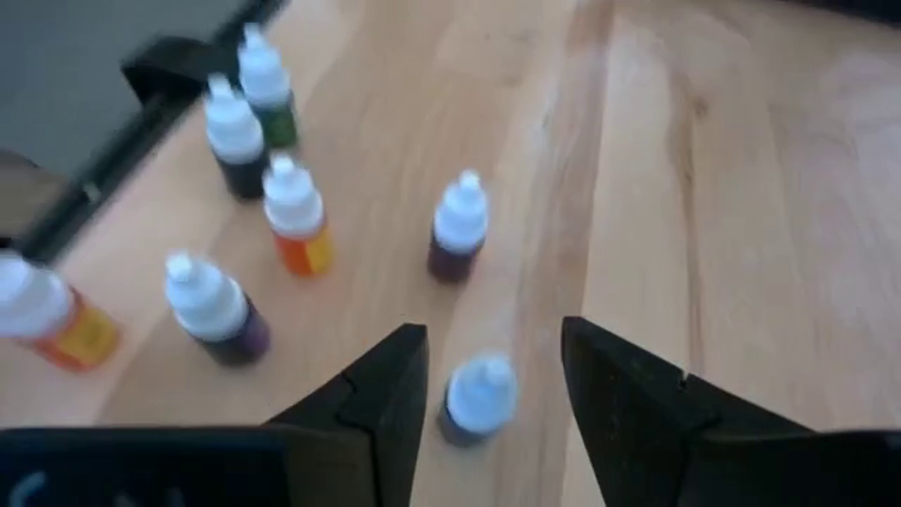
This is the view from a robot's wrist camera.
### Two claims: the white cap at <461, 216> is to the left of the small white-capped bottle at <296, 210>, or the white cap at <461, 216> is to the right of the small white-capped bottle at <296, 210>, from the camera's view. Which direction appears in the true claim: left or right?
right

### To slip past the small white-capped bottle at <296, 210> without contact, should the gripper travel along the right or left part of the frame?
right

